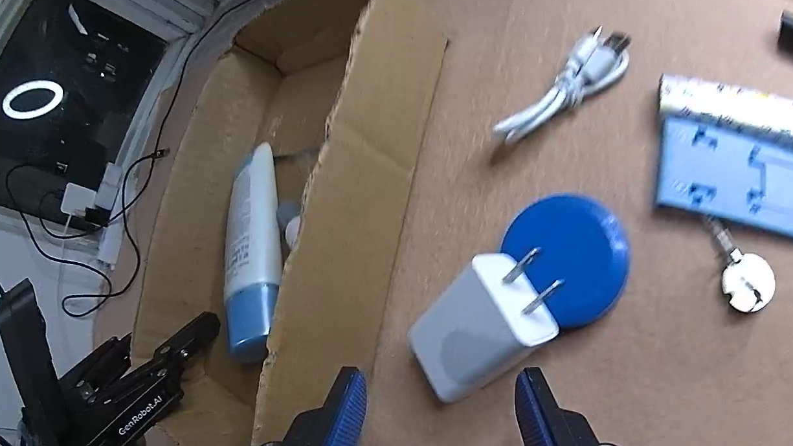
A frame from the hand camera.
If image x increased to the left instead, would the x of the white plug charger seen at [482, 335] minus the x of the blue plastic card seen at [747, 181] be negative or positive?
Positive

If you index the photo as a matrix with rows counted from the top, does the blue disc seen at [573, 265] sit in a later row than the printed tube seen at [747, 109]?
Yes

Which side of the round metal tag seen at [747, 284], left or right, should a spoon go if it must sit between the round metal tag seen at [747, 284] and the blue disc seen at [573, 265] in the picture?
Left

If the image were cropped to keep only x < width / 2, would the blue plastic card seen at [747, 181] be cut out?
Yes

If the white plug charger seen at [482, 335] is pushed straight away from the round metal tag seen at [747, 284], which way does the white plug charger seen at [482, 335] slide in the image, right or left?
Left

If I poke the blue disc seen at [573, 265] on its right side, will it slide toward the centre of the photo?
Yes

